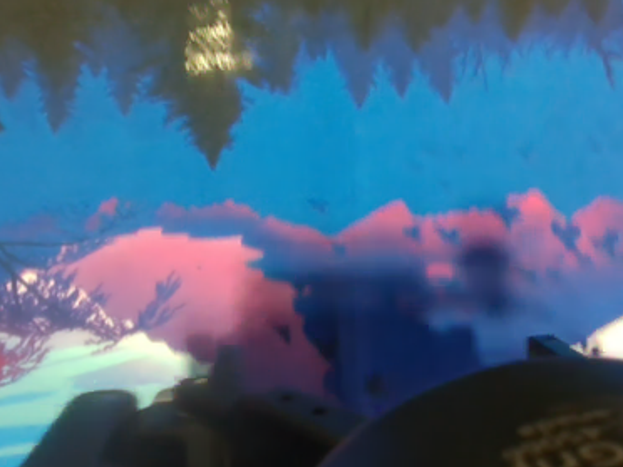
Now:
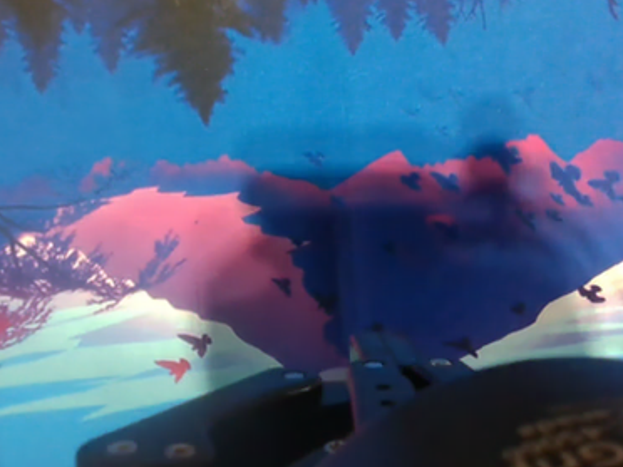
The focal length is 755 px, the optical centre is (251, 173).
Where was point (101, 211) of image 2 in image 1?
[104, 251]
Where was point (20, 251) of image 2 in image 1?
[21, 288]
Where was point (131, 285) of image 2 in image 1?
[130, 326]
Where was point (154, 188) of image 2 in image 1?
[159, 229]
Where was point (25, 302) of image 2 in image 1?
[23, 340]
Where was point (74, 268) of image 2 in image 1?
[74, 307]
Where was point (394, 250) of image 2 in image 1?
[395, 302]
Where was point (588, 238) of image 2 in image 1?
[587, 295]
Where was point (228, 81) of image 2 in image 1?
[236, 128]
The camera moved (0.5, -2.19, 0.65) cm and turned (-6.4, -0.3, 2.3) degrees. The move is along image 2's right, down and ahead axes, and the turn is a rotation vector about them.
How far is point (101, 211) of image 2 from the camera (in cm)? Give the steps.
Match in image 1: (104, 251)
Lens distortion: small
Corrected for the turn = (104, 251) rotated by (6.4, 0.3, -2.3) degrees = (110, 172)
Shift in y = 172 - 211 = -39 px
Pixels from centre = 172 - 173 = -1 px
Depth = (focal length · move down - pixels from centre · move ahead) / shift = (755 · (-2.19) - (-1) · 0.65) / (-39) = (-1653.45 - (-0.65)) / (-39) = -1652.8 / (-39) = 42.4 cm
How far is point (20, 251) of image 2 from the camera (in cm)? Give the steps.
Match in image 1: (21, 288)
Lens distortion: small
Corrected for the turn = (21, 288) rotated by (6.4, 0.3, -2.3) degrees = (31, 212)
Shift in y = 212 - 251 = -39 px
Pixels from centre = 212 - 173 = 39 px
Depth = (focal length · move down - pixels from centre · move ahead) / shift = (755 · (-2.19) - 39 · 0.65) / (-39) = (-1653.45 - 25.35) / (-39) = -1678.8 / (-39) = 43.0 cm
